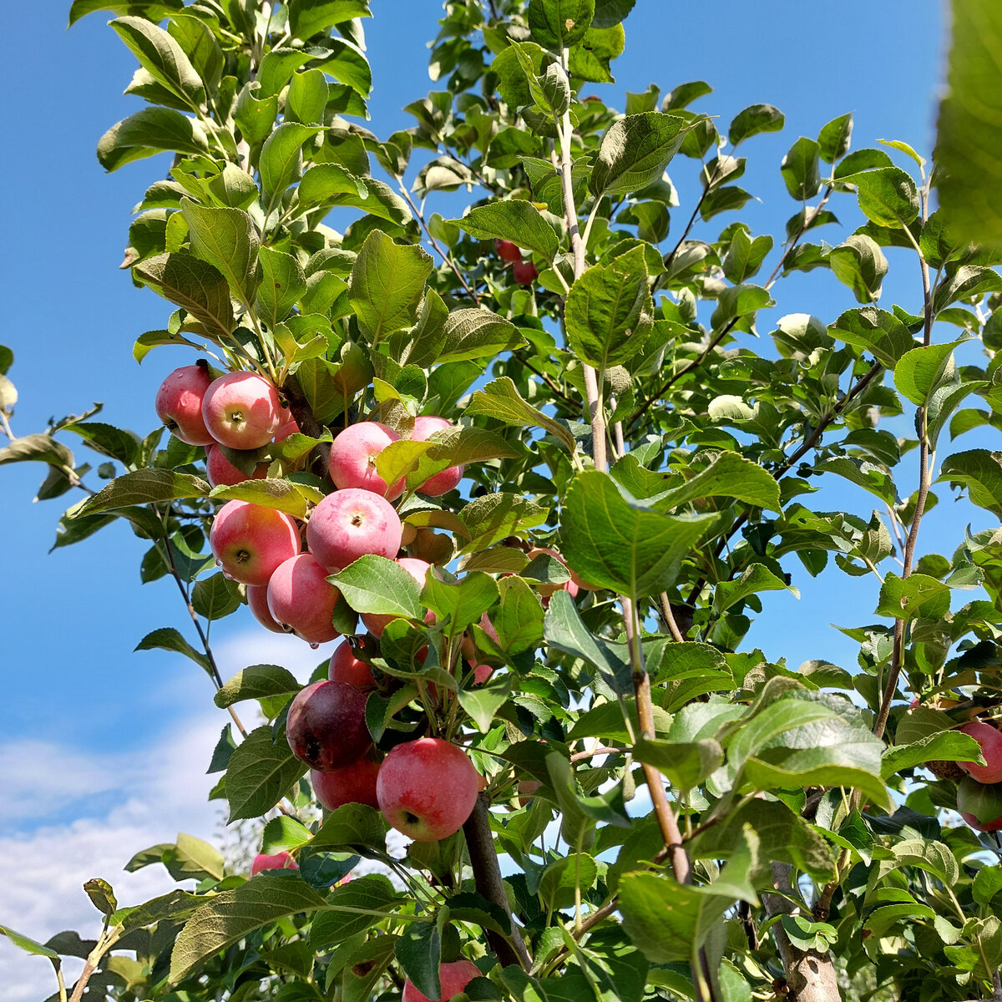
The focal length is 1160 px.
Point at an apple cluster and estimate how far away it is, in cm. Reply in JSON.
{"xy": [309, 594], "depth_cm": 69.7}
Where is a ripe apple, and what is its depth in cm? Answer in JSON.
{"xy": [427, 788], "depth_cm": 63.4}
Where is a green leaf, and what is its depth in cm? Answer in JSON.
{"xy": [239, 917], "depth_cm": 69.5}
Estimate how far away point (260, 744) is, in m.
0.763
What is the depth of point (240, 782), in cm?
76.2
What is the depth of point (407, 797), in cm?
63.4
